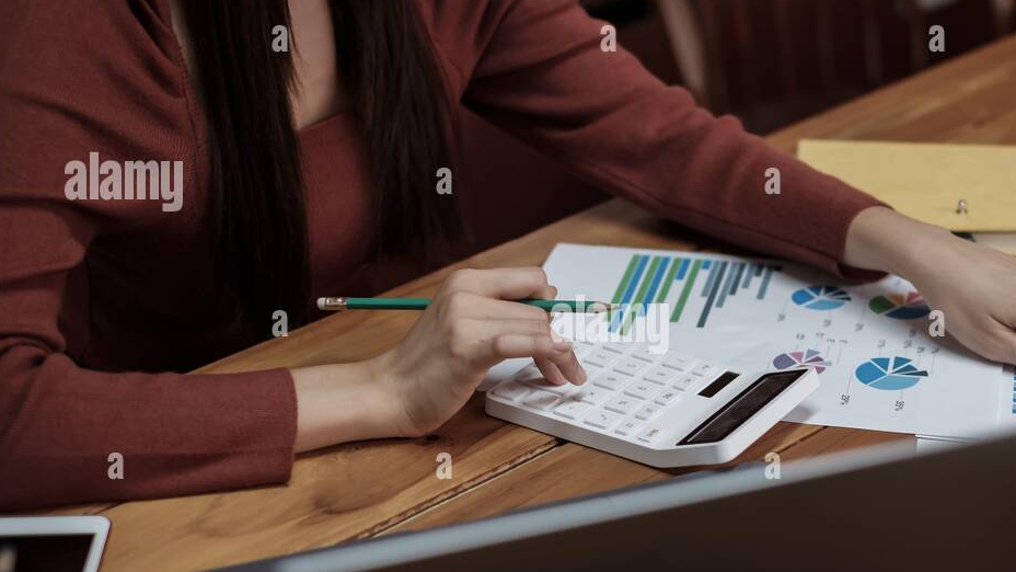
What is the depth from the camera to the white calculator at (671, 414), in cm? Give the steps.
Opposite edges: (493, 382), (780, 422)
Physical size across the view ≈ 21.9 cm
Apparent size = √((780 - 493)² + (422 - 382)²) = 290 px
Focal length ≈ 1270 px
Distance = focal length · physical size / apparent size = 1270 · 21.9 / 290 = 95.9 cm
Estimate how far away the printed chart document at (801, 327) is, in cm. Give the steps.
Opposite edges: (545, 265), (1003, 419)
Physical size across the view ≈ 41.4 cm
Apparent size = √((1003 - 545)² + (419 - 265)²) = 483 px
Distance = focal length · physical size / apparent size = 1270 · 41.4 / 483 = 108.9 cm
